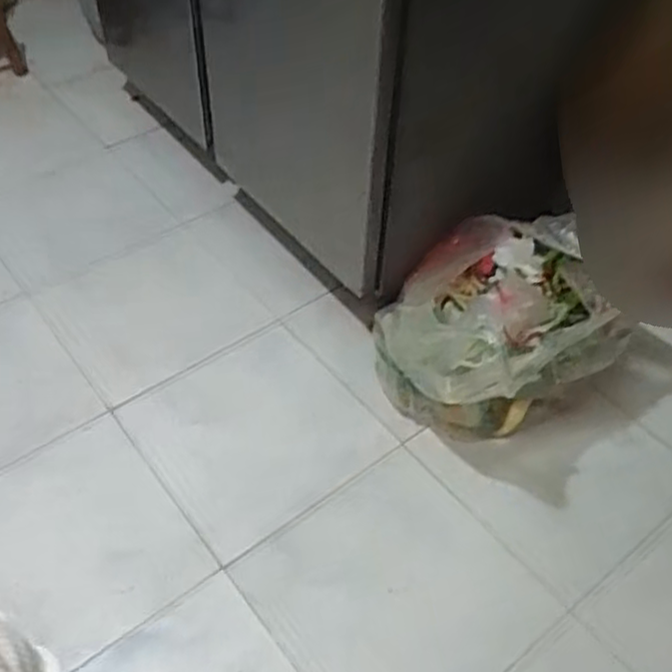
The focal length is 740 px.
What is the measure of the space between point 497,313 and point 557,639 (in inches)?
20.55

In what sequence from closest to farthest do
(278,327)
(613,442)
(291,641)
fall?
(291,641) → (613,442) → (278,327)

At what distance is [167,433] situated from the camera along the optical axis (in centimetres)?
140.9

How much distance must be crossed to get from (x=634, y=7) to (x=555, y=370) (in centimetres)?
70.5

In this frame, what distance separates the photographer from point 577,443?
140.1 cm

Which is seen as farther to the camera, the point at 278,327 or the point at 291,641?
the point at 278,327

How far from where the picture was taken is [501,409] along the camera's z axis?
1386 mm

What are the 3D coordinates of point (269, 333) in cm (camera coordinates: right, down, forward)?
(-14.1, -0.6, 156.6)

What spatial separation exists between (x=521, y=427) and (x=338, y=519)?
16.01 inches

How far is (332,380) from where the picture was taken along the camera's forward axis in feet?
4.958

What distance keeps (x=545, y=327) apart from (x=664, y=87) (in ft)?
1.940

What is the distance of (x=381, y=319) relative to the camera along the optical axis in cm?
146.5

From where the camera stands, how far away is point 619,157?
5.171ft

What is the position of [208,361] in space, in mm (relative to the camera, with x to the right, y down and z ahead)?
(-260, 53, 1511)

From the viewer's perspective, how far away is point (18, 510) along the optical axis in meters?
1.268

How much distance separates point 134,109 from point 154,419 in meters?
0.994

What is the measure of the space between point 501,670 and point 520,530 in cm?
25.4

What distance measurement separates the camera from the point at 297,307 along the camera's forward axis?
5.300ft

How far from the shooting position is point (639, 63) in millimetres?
1463

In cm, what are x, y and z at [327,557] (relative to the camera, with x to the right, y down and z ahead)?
(-1.5, 36.6, 123.6)

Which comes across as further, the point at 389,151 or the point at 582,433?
the point at 582,433

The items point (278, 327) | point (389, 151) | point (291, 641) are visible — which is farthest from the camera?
point (278, 327)

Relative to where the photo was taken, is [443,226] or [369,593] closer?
[369,593]
